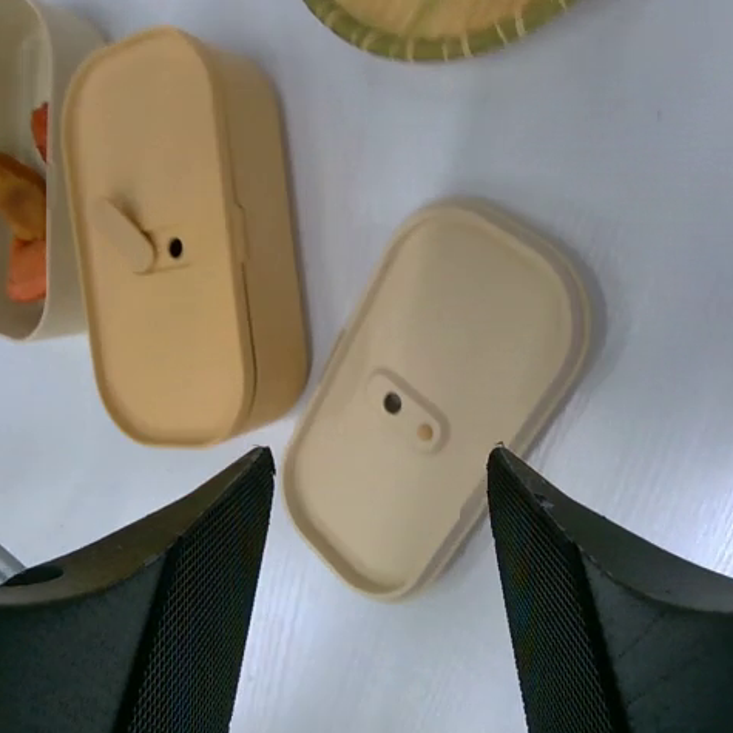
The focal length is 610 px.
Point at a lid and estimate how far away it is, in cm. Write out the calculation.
Pixel: (156, 215)
Edge pixels: (130, 37), (190, 445)
Apparent size = √((190 − 130)² + (445 − 37)²) = 412 px
True size ≈ 18.6 cm
Depth = focal length × true size / apparent size = 610 × 18.6 / 412 = 27.5 cm
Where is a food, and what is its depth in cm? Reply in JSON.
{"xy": [16, 184], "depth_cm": 36.6}
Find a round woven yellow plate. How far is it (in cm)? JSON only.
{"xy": [400, 30], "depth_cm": 23.8}
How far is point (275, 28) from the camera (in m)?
0.286
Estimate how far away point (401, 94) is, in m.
0.260
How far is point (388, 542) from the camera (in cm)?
29.5
